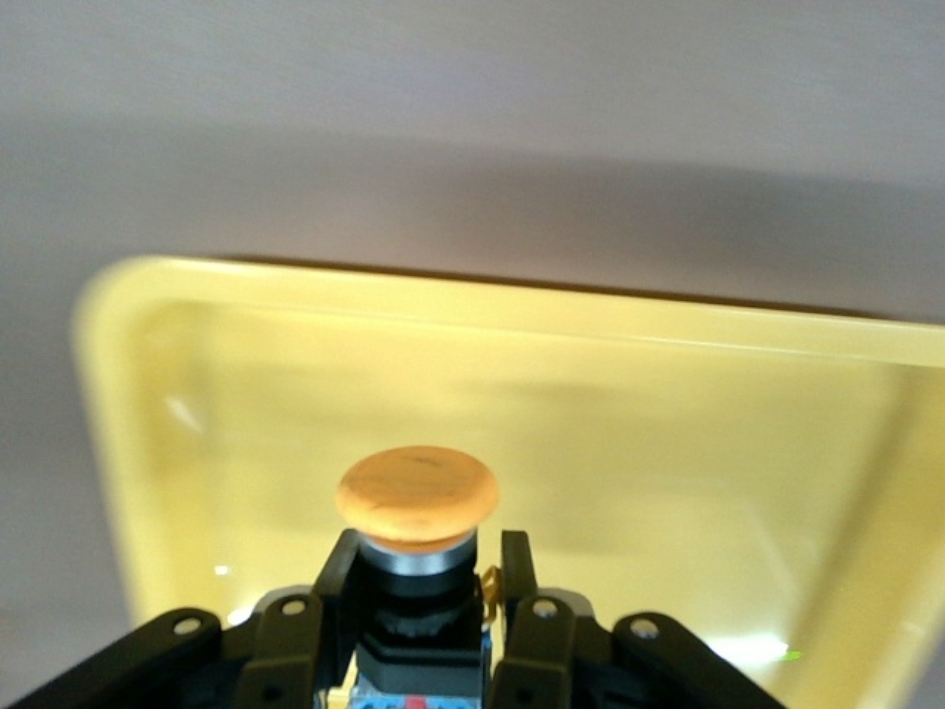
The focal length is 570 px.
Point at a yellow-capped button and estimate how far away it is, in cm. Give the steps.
Pixel: (417, 492)
Opposite edges: (335, 499), (496, 499)
Apparent size = 496 - 335 = 161 px
Real size: about 3.7 cm
Distance = focal length * real size / apparent size = 570 * 3.7 / 161 = 13.1 cm
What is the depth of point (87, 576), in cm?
26.8
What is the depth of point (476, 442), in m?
0.231
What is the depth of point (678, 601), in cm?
26.1
